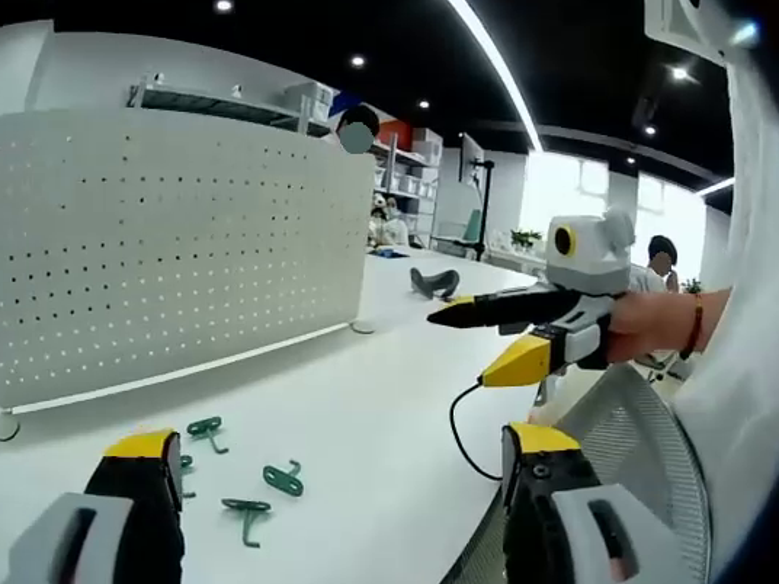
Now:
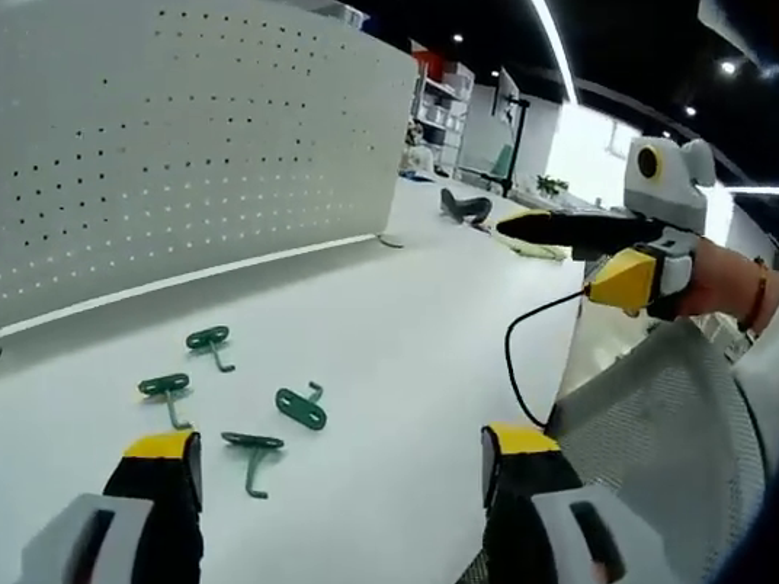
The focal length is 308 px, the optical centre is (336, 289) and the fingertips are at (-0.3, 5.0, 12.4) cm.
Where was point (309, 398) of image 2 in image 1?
[290, 473]
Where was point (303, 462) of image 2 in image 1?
[286, 522]
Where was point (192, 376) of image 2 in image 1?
[194, 457]
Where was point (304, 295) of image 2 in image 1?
[287, 386]
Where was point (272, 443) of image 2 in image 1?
[261, 507]
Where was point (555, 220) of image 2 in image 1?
[479, 305]
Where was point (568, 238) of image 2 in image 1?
[497, 317]
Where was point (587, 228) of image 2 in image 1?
[512, 306]
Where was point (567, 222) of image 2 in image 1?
[491, 305]
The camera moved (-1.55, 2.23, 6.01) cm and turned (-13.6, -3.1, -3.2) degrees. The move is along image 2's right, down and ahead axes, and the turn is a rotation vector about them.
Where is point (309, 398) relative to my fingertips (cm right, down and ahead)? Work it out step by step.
Match in image 1: (290, 473)
Lens distortion: too large to triangulate
Estimated depth ≈ 24.5 cm
Right of the camera ≈ -2.2 cm
Down from the camera ≈ 9.1 cm
From the fingertips = (right, down, depth) - fingertips = (-2.2, 9.1, 24.5) - (-0.3, 5.0, 12.4) = (-1.9, 4.1, 12.1) cm
Between the fingers? no
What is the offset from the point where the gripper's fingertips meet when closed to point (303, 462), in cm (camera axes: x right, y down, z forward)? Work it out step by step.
Match in image 1: (286, 522)
Lens distortion: too large to triangulate
Estimated depth ≈ 19.5 cm
Right of the camera ≈ -2.4 cm
Down from the camera ≈ 12.4 cm
From the fingertips = (right, down, depth) - fingertips = (-2.4, 12.4, 19.5) - (-0.3, 5.0, 12.4) = (-2.1, 7.4, 7.1) cm
Between the fingers? no
